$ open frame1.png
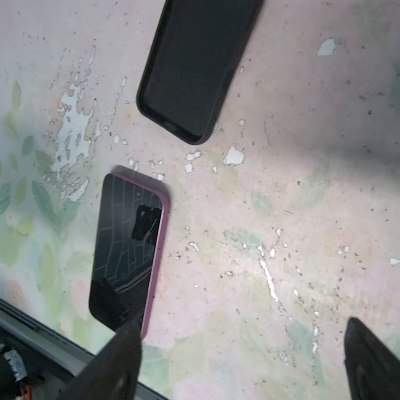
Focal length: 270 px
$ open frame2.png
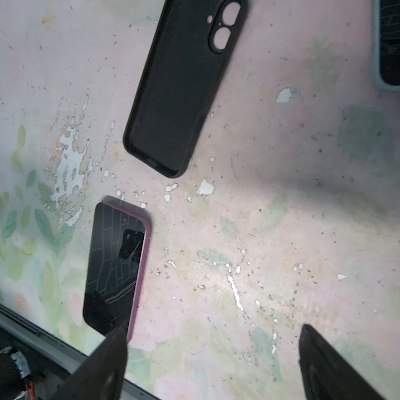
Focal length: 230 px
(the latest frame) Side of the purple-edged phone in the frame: left.
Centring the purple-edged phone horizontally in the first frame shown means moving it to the right.
